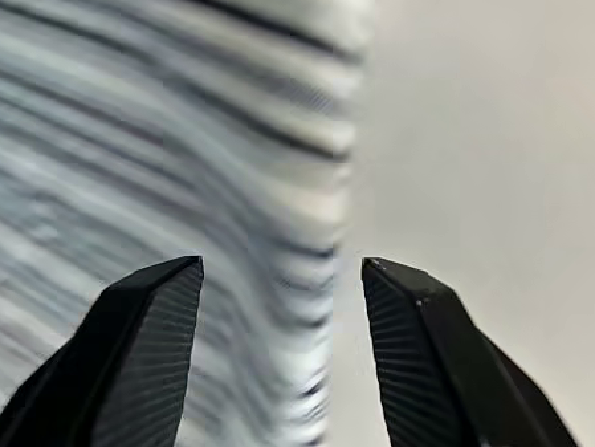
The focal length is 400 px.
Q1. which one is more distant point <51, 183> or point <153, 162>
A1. Point <51, 183>.

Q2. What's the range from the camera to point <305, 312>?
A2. ~4.6 inches.

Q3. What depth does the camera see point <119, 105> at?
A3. ~4.9 inches.

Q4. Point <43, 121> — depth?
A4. ~5.4 inches.

